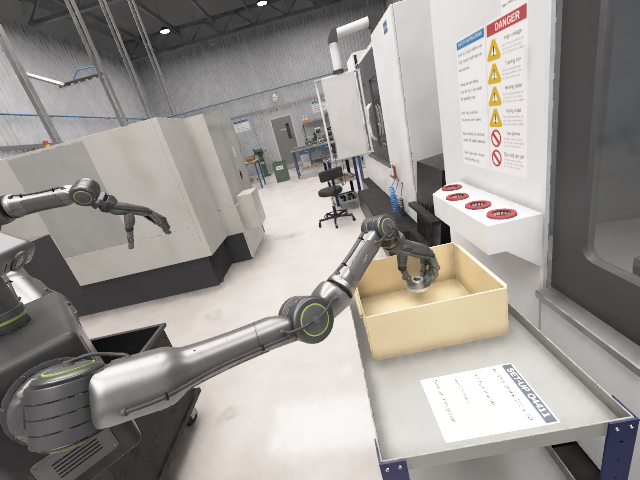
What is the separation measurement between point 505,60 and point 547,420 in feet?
2.872

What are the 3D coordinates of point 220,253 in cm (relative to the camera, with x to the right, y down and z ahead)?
(-120.0, 16.3, 362.8)

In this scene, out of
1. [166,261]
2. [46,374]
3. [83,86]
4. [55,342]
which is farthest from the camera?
[83,86]

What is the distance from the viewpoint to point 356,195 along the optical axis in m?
5.204

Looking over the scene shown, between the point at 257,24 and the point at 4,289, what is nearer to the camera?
the point at 4,289

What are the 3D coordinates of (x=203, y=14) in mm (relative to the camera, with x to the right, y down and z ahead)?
(-3727, -7215, 9622)

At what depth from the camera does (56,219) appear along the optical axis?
10.010ft

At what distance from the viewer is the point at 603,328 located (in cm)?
72.1

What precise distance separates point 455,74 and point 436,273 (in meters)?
0.761

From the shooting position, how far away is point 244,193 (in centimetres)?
382.0

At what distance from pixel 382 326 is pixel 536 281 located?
538 mm

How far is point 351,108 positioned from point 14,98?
7.409 metres

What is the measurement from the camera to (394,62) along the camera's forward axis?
2358mm

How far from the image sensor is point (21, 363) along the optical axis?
0.496m

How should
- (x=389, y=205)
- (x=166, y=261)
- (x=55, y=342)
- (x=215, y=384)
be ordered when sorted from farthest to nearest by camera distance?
(x=389, y=205)
(x=166, y=261)
(x=215, y=384)
(x=55, y=342)

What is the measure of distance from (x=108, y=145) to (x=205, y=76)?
33.172 ft

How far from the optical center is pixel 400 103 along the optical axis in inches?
96.40

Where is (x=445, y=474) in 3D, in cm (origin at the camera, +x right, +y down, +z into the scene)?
(33.8, 63.1, 80.9)

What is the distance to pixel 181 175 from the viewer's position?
295.2cm

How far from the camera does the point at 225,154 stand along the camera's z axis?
146.78 inches

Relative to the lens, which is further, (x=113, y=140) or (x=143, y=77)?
(x=143, y=77)

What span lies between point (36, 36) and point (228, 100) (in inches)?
216.15

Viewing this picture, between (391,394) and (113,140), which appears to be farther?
(113,140)
